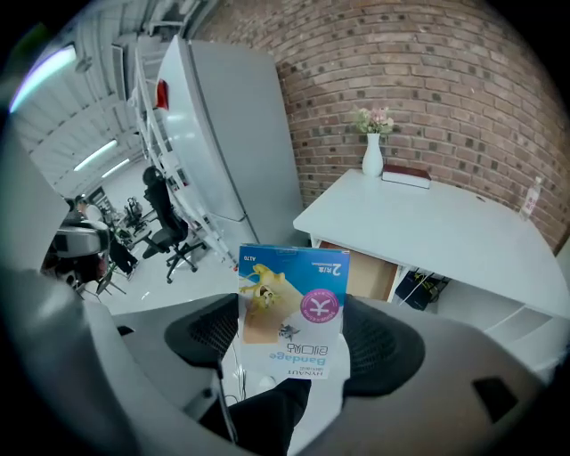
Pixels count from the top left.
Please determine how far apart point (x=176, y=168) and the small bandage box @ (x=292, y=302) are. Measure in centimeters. 112.9 centimeters.
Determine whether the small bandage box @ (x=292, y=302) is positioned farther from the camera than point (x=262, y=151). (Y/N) N.
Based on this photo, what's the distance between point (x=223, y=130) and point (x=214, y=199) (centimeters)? 36.4 centimeters.
